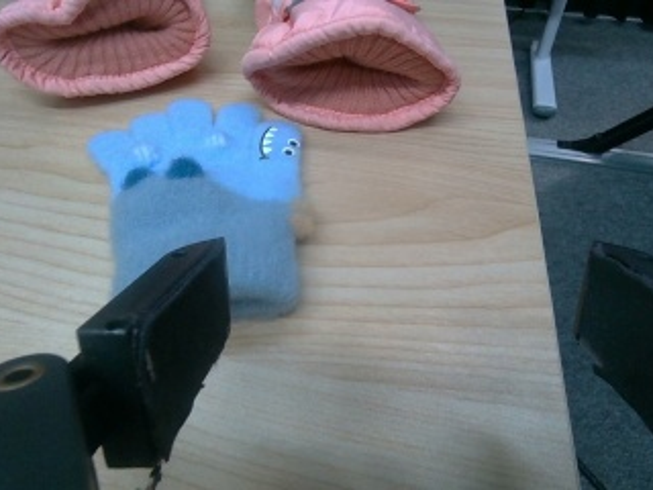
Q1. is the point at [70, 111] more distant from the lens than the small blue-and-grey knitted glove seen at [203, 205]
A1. Yes

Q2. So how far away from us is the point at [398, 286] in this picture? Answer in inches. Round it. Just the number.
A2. 6

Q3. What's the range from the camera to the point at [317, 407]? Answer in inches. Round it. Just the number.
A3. 5

